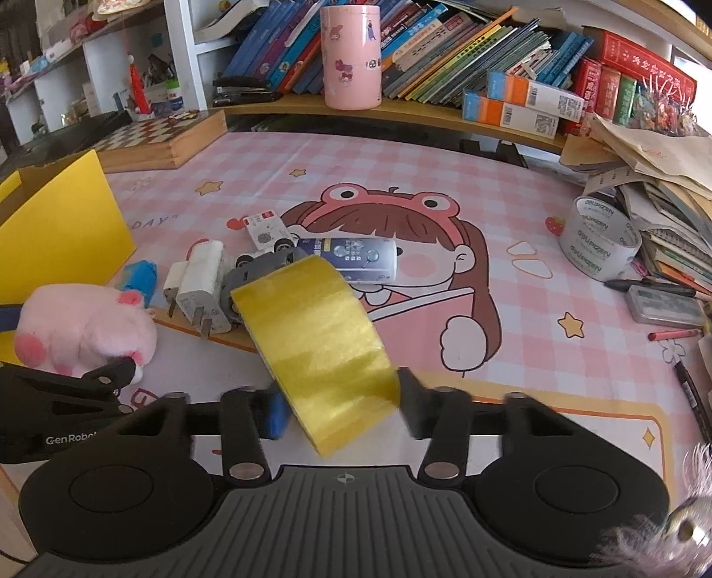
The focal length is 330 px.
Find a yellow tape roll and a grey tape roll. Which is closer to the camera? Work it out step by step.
Yellow tape roll: pixel (315, 337), depth ~ 12.2 cm
Grey tape roll: pixel (598, 240), depth ~ 22.3 cm
Comparison: 12.2 < 22.3
Answer: yellow tape roll
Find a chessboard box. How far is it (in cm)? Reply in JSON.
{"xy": [156, 137], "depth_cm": 40.5}
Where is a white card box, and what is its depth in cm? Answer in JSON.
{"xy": [267, 229], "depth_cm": 27.4}
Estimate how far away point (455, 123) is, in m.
0.41
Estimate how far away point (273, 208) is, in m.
0.32
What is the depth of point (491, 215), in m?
0.31
